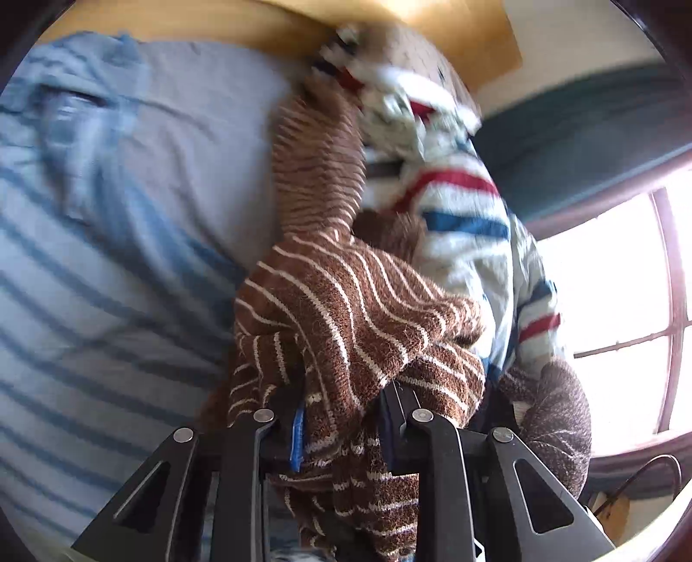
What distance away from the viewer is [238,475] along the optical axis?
49 millimetres

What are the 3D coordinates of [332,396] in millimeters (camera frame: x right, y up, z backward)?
(-3, -35, -86)

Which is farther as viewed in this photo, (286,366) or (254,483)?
(286,366)

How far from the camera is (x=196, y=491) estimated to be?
4.9 cm

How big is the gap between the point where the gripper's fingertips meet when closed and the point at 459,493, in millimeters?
93

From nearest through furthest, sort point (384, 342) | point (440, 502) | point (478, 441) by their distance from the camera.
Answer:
point (440, 502), point (478, 441), point (384, 342)

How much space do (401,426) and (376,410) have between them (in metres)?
0.017

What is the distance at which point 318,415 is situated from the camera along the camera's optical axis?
0.084 meters

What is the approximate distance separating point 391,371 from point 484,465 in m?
0.047

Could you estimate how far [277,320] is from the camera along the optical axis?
0.113m

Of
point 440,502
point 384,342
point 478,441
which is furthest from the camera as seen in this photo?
point 384,342

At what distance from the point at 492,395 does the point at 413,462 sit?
0.299 metres

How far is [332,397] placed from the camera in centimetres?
8.6

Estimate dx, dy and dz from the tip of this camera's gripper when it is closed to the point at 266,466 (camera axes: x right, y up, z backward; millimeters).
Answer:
(-20, -13, 70)

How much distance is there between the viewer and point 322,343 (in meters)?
0.096

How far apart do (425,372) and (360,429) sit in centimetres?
3.4

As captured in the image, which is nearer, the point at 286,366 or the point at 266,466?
the point at 266,466

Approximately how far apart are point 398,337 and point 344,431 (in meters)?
0.040

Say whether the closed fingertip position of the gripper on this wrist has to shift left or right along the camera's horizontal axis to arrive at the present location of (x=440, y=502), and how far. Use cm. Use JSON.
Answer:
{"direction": "right", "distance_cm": 2.1}

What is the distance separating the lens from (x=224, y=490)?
4.5 cm

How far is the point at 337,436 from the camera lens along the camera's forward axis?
0.083 m

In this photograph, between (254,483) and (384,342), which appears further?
(384,342)

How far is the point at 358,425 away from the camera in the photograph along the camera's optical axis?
8.6 cm

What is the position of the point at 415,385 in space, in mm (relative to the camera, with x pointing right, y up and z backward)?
(30, -37, -99)

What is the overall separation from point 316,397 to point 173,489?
0.057 metres

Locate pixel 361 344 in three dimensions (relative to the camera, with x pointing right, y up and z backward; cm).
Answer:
(0.8, -1.9, -9.9)
